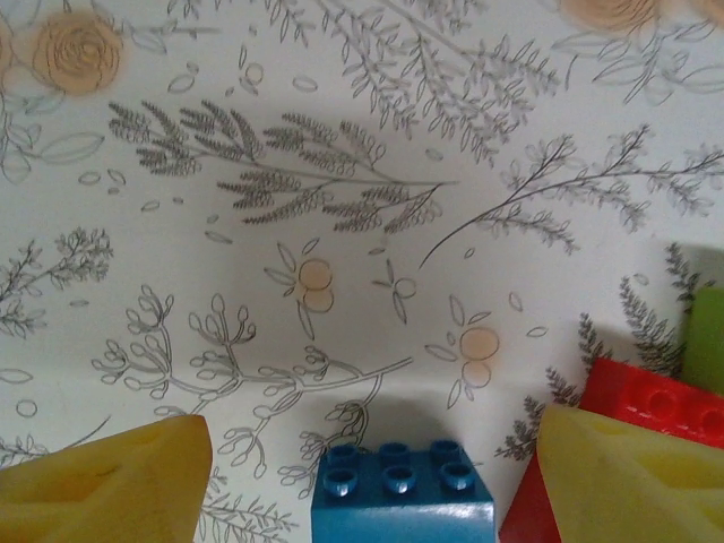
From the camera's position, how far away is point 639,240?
0.145 m

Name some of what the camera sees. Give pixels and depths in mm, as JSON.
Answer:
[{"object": "blue brick", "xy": [402, 492], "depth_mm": 117}]

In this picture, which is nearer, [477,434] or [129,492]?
[129,492]

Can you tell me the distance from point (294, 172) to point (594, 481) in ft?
0.375

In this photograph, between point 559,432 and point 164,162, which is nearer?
point 559,432

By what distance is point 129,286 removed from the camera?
0.465ft

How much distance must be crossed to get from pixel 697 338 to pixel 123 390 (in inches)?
7.25

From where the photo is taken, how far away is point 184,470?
0.083m

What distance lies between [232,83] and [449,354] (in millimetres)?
113

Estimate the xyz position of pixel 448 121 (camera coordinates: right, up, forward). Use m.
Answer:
(0.027, 0.049, 0.143)

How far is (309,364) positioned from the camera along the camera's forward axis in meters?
0.143

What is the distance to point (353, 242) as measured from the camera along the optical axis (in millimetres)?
143

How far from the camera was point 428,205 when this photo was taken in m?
0.143

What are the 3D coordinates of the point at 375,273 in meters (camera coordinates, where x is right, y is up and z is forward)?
(0.003, 0.000, 0.143)

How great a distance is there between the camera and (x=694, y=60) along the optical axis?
144mm

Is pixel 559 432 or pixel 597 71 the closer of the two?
pixel 559 432

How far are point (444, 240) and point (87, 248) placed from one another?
0.115 metres

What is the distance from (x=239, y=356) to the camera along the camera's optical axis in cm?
14.3
